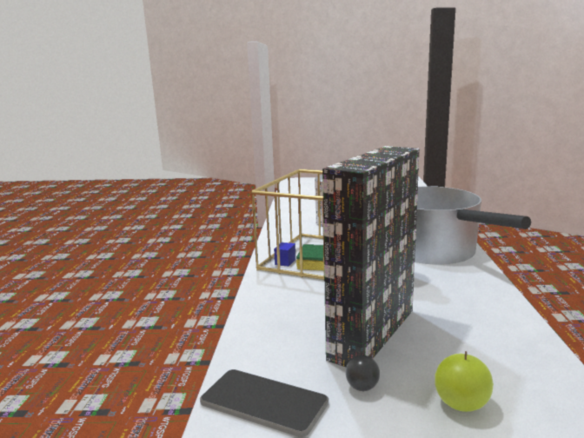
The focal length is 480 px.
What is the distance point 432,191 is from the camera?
43.43 inches

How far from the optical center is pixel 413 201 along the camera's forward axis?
0.70 metres

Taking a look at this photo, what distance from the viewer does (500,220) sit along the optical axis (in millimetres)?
807

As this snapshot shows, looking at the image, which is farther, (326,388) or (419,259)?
(419,259)

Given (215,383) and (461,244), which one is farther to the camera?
(461,244)

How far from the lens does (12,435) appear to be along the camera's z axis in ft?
5.46

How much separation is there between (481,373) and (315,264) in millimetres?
460

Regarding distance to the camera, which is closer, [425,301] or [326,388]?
[326,388]

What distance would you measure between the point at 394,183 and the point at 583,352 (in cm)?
178.9

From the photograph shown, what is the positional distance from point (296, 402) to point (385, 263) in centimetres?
21.2

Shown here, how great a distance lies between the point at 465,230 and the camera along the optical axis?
37.05 inches

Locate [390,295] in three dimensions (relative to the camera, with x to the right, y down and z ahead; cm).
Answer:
(14.1, 10.9, 67.8)

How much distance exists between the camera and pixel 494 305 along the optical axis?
0.78 metres

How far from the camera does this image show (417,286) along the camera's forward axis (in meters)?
0.86

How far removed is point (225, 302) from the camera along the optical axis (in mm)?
2514

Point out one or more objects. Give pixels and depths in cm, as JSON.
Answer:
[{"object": "block", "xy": [286, 254], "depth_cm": 97.0}, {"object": "pot", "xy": [454, 226], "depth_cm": 92.8}, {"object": "ball", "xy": [362, 373], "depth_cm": 57.0}, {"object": "box", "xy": [368, 249], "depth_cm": 59.1}]

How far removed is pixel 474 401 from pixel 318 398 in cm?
17.7

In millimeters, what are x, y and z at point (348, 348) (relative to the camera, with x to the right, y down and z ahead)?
(74, 170, 628)
